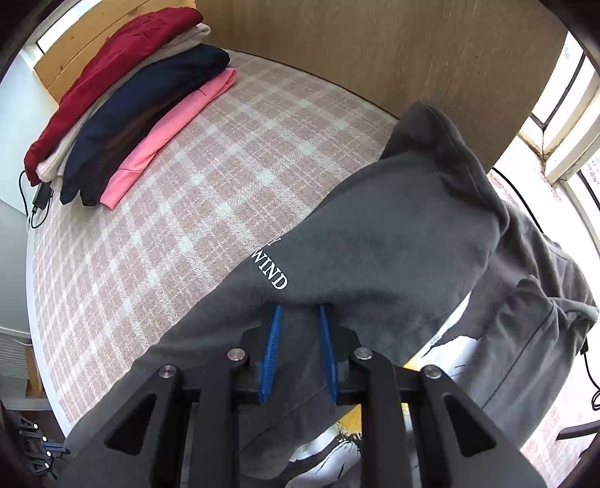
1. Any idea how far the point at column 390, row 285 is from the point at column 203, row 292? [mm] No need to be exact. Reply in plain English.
The segment joining the point at column 390, row 285 and the point at column 203, row 292 has a length of 120 mm.
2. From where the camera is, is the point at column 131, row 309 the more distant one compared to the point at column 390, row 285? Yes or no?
Yes
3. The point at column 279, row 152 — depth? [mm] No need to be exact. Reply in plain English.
Looking through the camera, the point at column 279, row 152 is about 172 mm away.
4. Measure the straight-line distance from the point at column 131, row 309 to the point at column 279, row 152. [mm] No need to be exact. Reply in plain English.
As the crow flies, the point at column 131, row 309 to the point at column 279, row 152 is 179 mm.
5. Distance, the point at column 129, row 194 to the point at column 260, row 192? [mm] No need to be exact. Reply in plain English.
Between the point at column 129, row 194 and the point at column 260, row 192, the distance is 154 mm.
